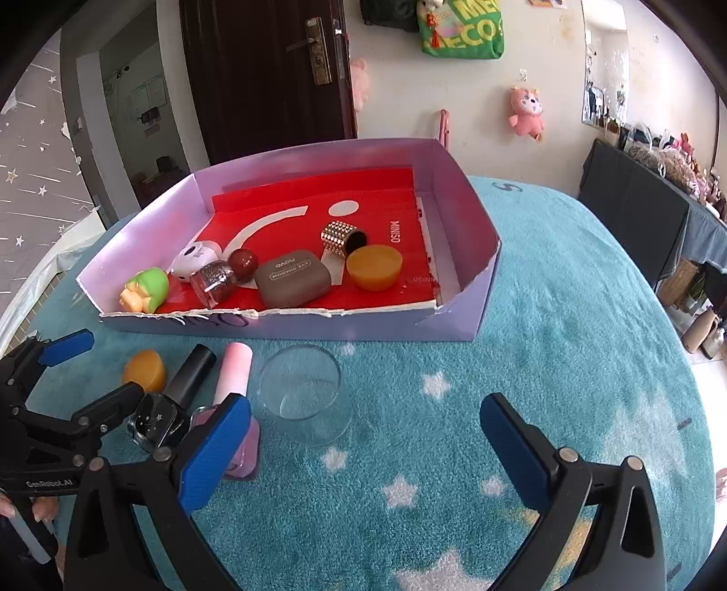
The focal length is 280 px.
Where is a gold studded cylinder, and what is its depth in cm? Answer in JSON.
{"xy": [341, 238], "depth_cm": 19.5}
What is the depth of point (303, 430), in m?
0.13
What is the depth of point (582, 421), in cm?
10.7
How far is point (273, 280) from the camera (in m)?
0.17
